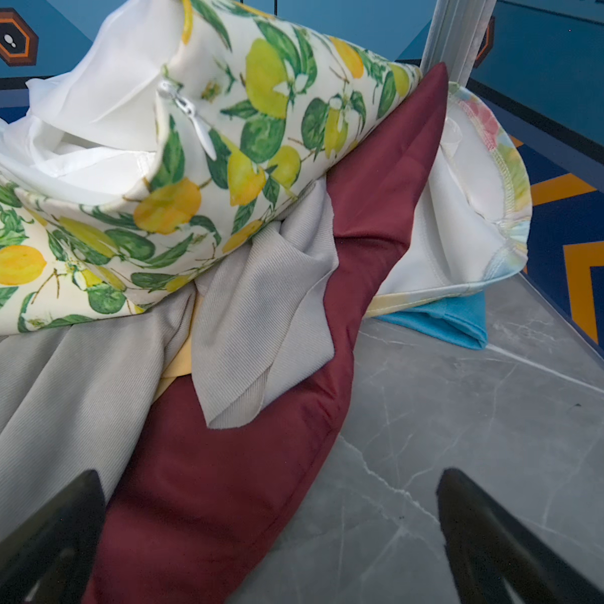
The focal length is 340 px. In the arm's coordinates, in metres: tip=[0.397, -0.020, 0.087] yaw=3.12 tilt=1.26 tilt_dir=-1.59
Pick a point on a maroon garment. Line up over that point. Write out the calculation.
Maroon garment: at (212, 489)
Spot straight below the gripper: (266, 542)
Error right in the image ≈ -0.023 m
Error up in the image ≈ 0.018 m
Image right, in the arm's axes = (cos(yaw), sin(yaw)) = (cos(3.12), sin(3.12)) = (-1.000, 0.022)
Image up, in the arm's axes = (-sin(yaw), cos(yaw)) = (-0.022, -1.000)
Move = error right × image right + error up × image up = -0.023 × (-1.000, 0.022) + 0.018 × (-0.022, -1.000) = (0.023, -0.019) m
New position = tip + move = (0.397, -0.020) + (0.023, -0.019) = (0.420, -0.039) m
Length of the move = √(0.023² + (-0.019)²) = 0.030 m
Lined up already (within 0.02 m)? 0.030 ≥ 0.02, so no
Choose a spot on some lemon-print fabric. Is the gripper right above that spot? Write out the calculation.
Lemon-print fabric: at (273, 95)
Spot straight below the gripper: (266, 542)
Error right in the image ≈ 0.003 m
Error up in the image ≈ 0.110 m
Image right, in the arm's axes = (cos(yaw), sin(yaw)) = (cos(3.12), sin(3.12)) = (-1.000, 0.022)
Image up, in the arm's axes = (-sin(yaw), cos(yaw)) = (-0.022, -1.000)
Move = error right × image right + error up × image up = 0.003 × (-1.000, 0.022) + 0.110 × (-0.022, -1.000) = (-0.005, -0.110) m
New position = tip + move = (0.397, -0.020) + (-0.005, -0.110) = (0.392, -0.130) m
Length of the move = √((-0.005)² + (-0.110)²) = 0.110 m
Lined up (within 0.02 m)? 0.110 ≥ 0.02, so no
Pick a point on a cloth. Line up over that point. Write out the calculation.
Cloth: at (450, 319)
Spot straight below the gripper: (266, 542)
Error right in the image ≈ 0.118 m
Error up in the image ≈ 0.110 m
Image right, in the arm's axes = (cos(yaw), sin(yaw)) = (cos(3.12), sin(3.12)) = (-1.000, 0.022)
Image up, in the arm's axes = (-sin(yaw), cos(yaw)) = (-0.022, -1.000)
Move = error right × image right + error up × image up = 0.118 × (-1.000, 0.022) + 0.110 × (-0.022, -1.000) = (-0.120, -0.107) m
New position = tip + move = (0.397, -0.020) + (-0.120, -0.107) = (0.277, -0.127) m
Length of the move = √((-0.120)² + (-0.107)²) = 0.161 m
Lined up already (within 0.02 m)? 0.161 ≥ 0.02, so no
